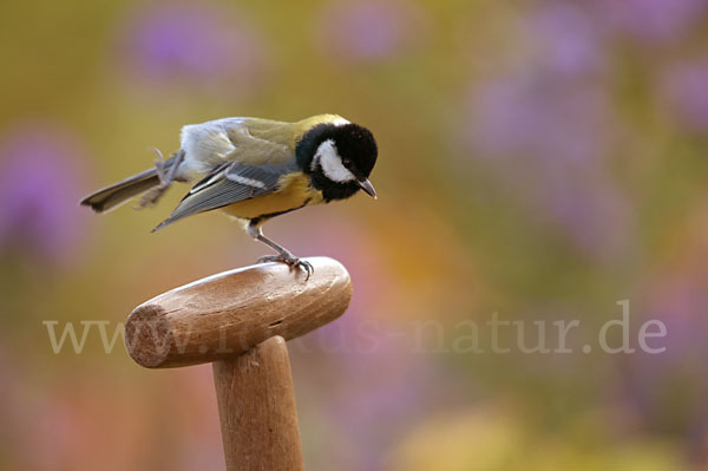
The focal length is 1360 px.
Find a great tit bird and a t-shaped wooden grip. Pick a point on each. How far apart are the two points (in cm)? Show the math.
Great tit bird: pixel (256, 171), depth ≈ 64.0 cm
T-shaped wooden grip: pixel (236, 312), depth ≈ 55.8 cm
Difference across the image ≈ 6.1 cm
Depth difference = 64.0 - 55.8 = 8.2 cm
Distance = √(difference across the image² + depth difference²) = √(6.1² + 8.2²) = 10.2 cm
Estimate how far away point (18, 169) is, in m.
0.91
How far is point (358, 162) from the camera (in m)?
0.64
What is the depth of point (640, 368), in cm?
93.5
